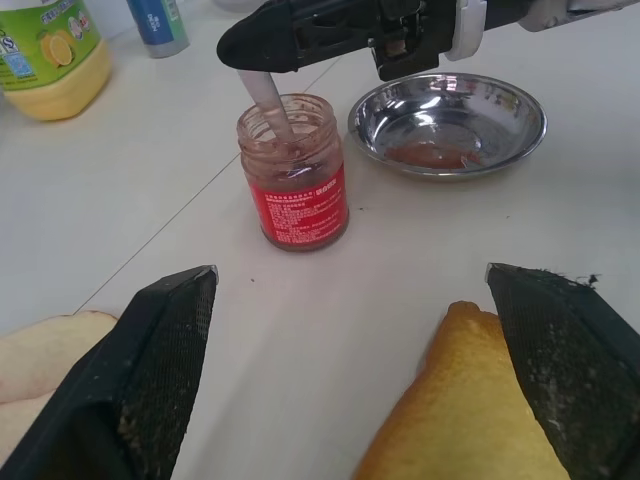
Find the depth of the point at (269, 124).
Relative to the camera, the point at (269, 124) sits at a depth of 20.2 centimetres.

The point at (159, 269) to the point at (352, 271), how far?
The direct distance between the point at (159, 269) and the point at (352, 271) works out to 13.2 centimetres.

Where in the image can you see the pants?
I don't see the pants anywhere in the frame.

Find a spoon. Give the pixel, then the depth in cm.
(264, 94), 19.3 centimetres

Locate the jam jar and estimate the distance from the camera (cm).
(293, 172), 20.5 centimetres

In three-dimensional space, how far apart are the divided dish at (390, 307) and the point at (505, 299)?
I can't answer that: there isn't a divided dish in the photo.

